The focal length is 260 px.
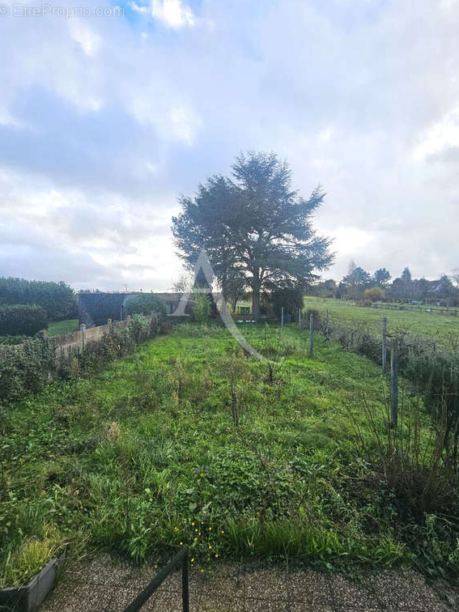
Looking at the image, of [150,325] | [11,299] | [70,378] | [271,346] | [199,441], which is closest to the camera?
[199,441]

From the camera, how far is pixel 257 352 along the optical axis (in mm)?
8638

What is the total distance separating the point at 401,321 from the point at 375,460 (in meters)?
16.1

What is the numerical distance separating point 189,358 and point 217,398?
9.98 feet

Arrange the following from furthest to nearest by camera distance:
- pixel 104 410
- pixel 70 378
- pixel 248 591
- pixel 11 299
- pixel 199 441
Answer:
1. pixel 11 299
2. pixel 70 378
3. pixel 104 410
4. pixel 199 441
5. pixel 248 591

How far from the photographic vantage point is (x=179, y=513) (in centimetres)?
232

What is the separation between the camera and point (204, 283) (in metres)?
18.8

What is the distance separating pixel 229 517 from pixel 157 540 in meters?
0.60

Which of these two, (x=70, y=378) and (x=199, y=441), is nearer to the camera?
(x=199, y=441)

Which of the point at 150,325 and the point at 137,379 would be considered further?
the point at 150,325

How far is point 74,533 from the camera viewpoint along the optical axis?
214 centimetres

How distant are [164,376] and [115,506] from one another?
12.1 feet

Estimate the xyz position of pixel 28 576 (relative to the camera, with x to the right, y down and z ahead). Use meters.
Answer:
(-1.32, 1.78, 1.70)

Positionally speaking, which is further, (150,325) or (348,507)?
(150,325)

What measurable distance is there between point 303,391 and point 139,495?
3.63 meters

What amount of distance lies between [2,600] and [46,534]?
1.49 ft

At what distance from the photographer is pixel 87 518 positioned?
2.29 metres

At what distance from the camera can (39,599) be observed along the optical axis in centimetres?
168

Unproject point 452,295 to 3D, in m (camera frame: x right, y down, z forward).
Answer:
(29.58, -1.42, 35.14)

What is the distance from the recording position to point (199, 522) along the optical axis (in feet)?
7.28

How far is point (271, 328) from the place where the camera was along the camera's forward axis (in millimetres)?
15017

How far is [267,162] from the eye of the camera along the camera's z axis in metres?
18.3

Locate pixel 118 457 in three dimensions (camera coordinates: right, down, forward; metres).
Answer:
(-1.36, 1.86, 3.19)
